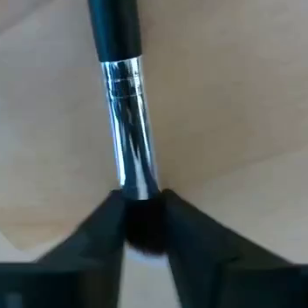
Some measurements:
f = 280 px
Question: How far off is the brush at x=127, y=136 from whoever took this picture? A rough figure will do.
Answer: 8 centimetres

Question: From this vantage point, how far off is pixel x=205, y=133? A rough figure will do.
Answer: 10 centimetres

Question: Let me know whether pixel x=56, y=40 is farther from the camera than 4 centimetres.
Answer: yes

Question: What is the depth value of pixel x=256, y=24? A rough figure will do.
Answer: 8 centimetres

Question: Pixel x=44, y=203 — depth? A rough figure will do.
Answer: 11 centimetres

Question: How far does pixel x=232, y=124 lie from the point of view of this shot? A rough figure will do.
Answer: 10 centimetres

